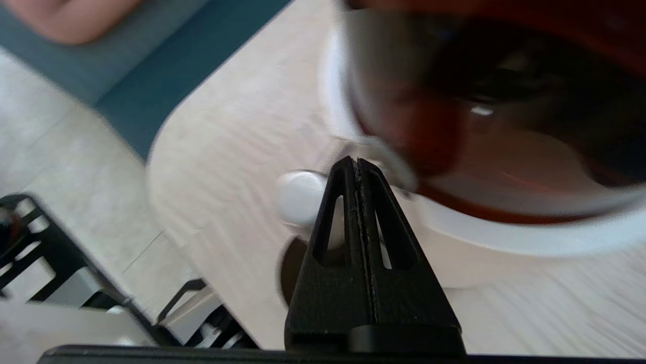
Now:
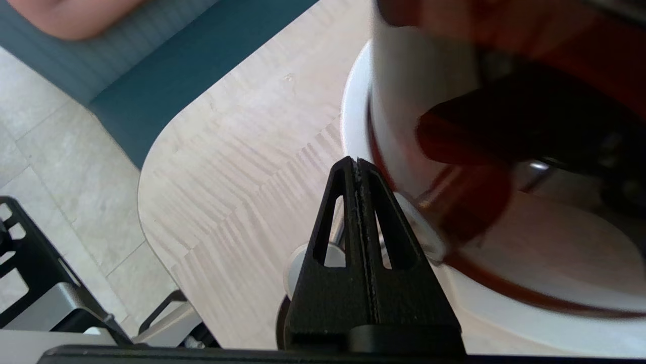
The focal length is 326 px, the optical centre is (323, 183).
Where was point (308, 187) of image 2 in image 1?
[307, 164]
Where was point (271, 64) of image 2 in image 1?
[265, 51]
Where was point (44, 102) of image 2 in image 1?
[51, 110]
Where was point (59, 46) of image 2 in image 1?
[62, 51]
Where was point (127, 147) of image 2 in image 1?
[134, 143]
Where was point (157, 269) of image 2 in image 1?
[170, 263]
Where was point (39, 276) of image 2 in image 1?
[62, 264]
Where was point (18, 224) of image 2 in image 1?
[40, 217]
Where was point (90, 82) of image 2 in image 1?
[94, 85]
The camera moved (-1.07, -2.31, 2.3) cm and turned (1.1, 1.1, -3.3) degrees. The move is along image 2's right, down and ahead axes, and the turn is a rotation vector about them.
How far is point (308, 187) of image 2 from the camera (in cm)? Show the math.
In image 1: (307, 164)
Lens distortion: small
Corrected for the turn = (307, 164) rotated by (-1.1, -1.1, 3.3) degrees = (302, 169)
Shift in y = 169 − 187 = -18 px
Pixels from centre = 169 − 183 = -14 px
Depth = (focal length × move down − pixels from centre × move ahead) ÷ shift = (326 × (-2.31) − (-14) × 2.3) ÷ (-18) = (-753.06 − (-32.2)) ÷ (-18) = -720.86 ÷ (-18) = 40.0 cm
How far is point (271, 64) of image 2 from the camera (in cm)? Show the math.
In image 1: (265, 51)
Lens distortion: small
Corrected for the turn = (265, 51) rotated by (-1.1, -1.1, 3.3) degrees = (266, 55)
Shift in y = 55 − 64 = -9 px, too small to triangulate
Depth ≈ 49.8 cm
